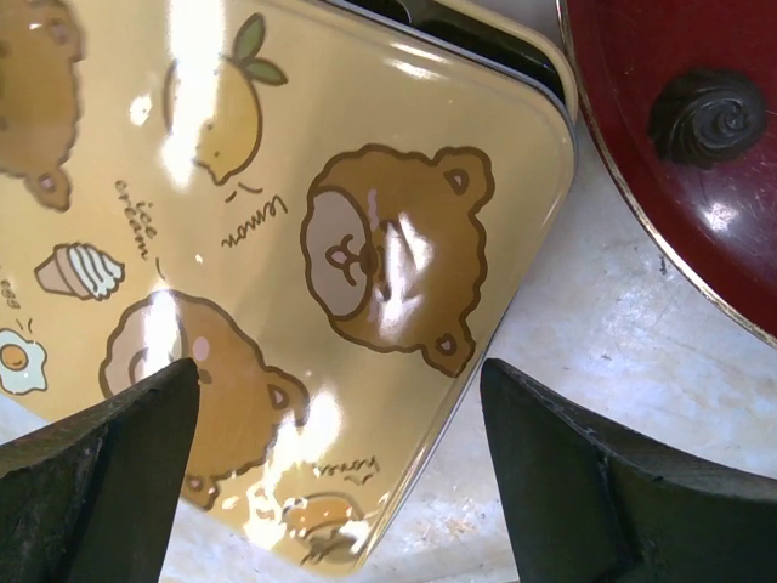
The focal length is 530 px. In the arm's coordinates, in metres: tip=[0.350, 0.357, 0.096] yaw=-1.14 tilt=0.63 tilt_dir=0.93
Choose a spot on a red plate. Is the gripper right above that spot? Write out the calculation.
Red plate: pixel (755, 221)
Spot straight below the gripper: (343, 362)
Error right in the picture ≈ 0.116 m
Error up in the picture ≈ 0.038 m
Picture right, in the arm's axes = (cos(yaw), sin(yaw)) = (cos(-1.14), sin(-1.14)) = (0.418, -0.909)
Picture up, in the arm's axes = (-sin(yaw), cos(yaw)) = (0.909, 0.418)
Move = error right × picture right + error up × picture up = 0.116 × (0.418, -0.909) + 0.038 × (0.909, 0.418) = (0.083, -0.090) m
Goal = tip + move = (0.350, 0.357) + (0.083, -0.090) = (0.433, 0.267) m
Distance to move = √(0.083² + (-0.090)²) = 0.122 m
Lined up (within 0.02 m)? 0.122 ≥ 0.02, so no
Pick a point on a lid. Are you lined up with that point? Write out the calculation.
Lid: pixel (255, 205)
Spot straight below the gripper: (343, 362)
Error right in the picture ≈ -0.023 m
Error up in the picture ≈ 0.045 m
Picture right, in the arm's axes = (cos(yaw), sin(yaw)) = (cos(-1.14), sin(-1.14)) = (0.418, -0.909)
Picture up, in the arm's axes = (-sin(yaw), cos(yaw)) = (0.909, 0.418)
Move = error right × picture right + error up × picture up = -0.023 × (0.418, -0.909) + 0.045 × (0.909, 0.418) = (0.031, 0.040) m
Goal = tip + move = (0.350, 0.357) + (0.031, 0.040) = (0.381, 0.397) m
Distance to move = √(0.031² + 0.040²) = 0.051 m
Lined up (within 0.02 m)? 0.051 ≥ 0.02, so no
